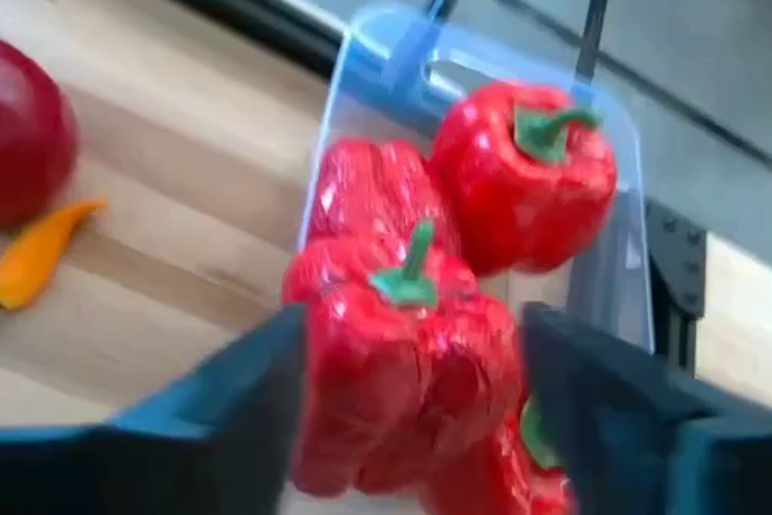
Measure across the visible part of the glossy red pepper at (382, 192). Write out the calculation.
Real size ≈ 4.9 cm
Opposite edges: (317, 186), (444, 198)
Size in the image = √((444 - 317)² + (198 - 186)²) = 128 px
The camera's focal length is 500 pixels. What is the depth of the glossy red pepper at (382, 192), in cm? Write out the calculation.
Distance from the camera = focal length · real size / size in the image = 500 · 4.9 / 128 = 19.1 cm
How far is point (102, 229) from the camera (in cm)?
21.1
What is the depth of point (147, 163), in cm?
22.6
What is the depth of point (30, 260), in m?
0.190
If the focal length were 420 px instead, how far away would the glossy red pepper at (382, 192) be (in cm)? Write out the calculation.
Distance from the camera = focal length · real size / size in the image = 420 · 4.9 / 128 = 16.1 cm
